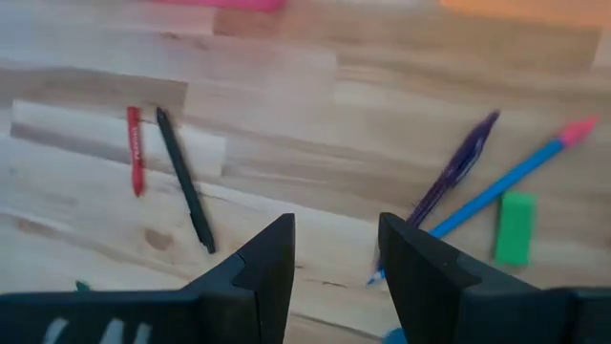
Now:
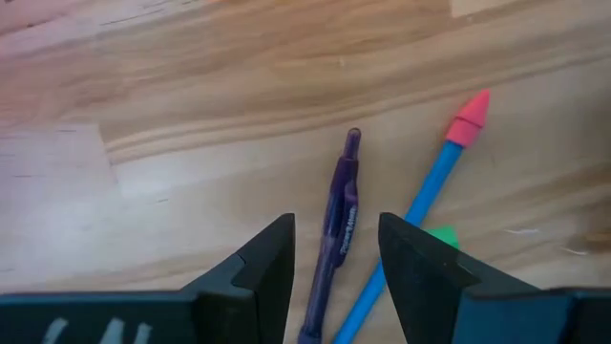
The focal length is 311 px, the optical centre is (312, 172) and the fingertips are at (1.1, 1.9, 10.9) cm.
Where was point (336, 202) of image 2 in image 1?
[465, 148]
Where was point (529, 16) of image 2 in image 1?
out of view
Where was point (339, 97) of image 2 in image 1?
[494, 89]
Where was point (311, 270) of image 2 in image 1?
[428, 186]
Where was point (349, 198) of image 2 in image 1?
[478, 147]
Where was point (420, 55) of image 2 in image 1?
[560, 82]
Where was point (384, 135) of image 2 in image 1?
[515, 122]
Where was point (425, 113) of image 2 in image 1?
[549, 118]
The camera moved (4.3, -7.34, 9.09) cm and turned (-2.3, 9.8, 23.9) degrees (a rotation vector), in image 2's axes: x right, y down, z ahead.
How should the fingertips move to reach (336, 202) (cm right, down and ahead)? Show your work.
Same point in image 1: (465, 148)
Lens distortion: small
Corrected for the turn = (465, 148) rotated by (2.3, -9.8, -23.9) degrees = (382, 91)
Parallax in y = 91 - 202 = -111 px
Pixels from centre = 91 - 172 = -81 px
Depth = (focal length * move down - pixels from centre * move ahead) / parallax = (311 * (-7.34) - (-81) * 9.09) / (-111) = (-2282.74 - (-736.29)) / (-111) = -1546.45 / (-111) = 13.9 cm
Right of the camera = (x - centre x) * depth / focal length = (336 - 312) * 13.9 / 311 = 1.1 cm
Down from the camera = (y - centre y) * depth / focal length = (202 - 172) * 13.9 / 311 = 1.3 cm
Offset = (right, down, depth) - fingertips = (1.1, 1.3, 13.9) - (1.1, 1.9, 10.9) = (0.0, -0.6, 3.0) cm
Would the fingertips close on that exact spot? no
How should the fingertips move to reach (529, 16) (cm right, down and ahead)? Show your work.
Same point in image 1: out of view, so can't triangulate
Depth: about 12.8 cm
Right of the camera: about 9.1 cm
Down from the camera: about -6.5 cm
Offset = (right, down, depth) - fingertips = (9.1, -6.5, 12.8) - (1.1, 1.9, 10.9) = (8.0, -8.4, 1.9) cm
Would the fingertips close on that exact spot? no
